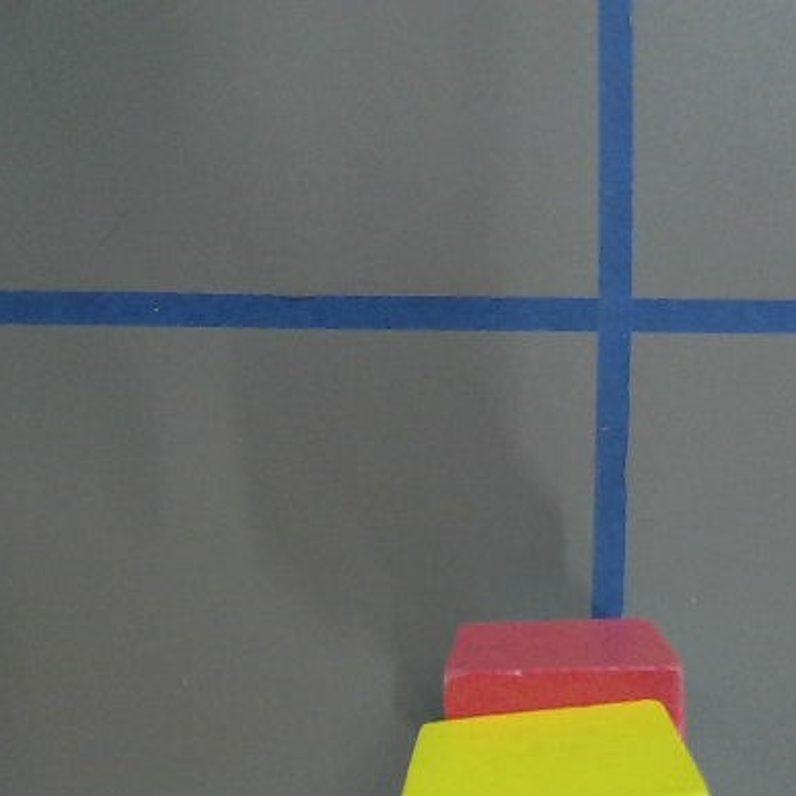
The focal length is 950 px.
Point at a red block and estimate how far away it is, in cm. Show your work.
Position in the image: (509, 667)
Opposite edges: (450, 661), (682, 678)
Apparent size = √((682 - 450)² + (678 - 661)²) = 233 px
True size ≈ 5.1 cm
Distance from the camera = focal length × true size / apparent size = 950 × 5.1 / 233 = 20.8 cm
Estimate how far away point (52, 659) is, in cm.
29.4
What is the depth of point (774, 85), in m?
0.278
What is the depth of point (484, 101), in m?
0.278
